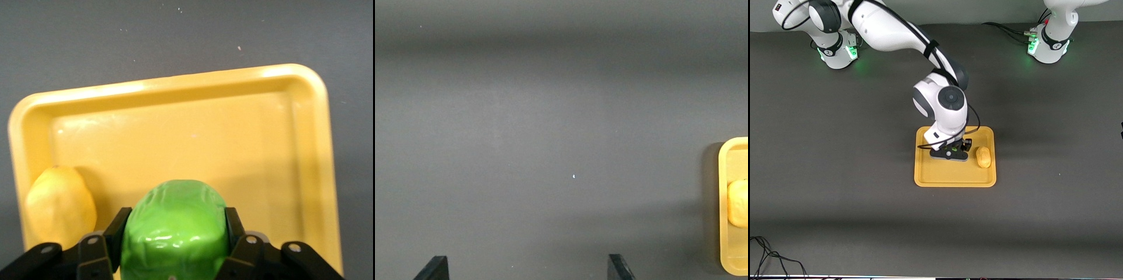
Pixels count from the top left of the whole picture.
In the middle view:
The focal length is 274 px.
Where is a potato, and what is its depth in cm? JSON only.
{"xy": [746, 203], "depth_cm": 48.3}
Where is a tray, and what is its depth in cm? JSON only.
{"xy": [734, 261], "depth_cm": 52.9}
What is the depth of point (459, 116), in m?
0.538
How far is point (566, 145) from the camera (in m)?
0.537
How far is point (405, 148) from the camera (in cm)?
54.3
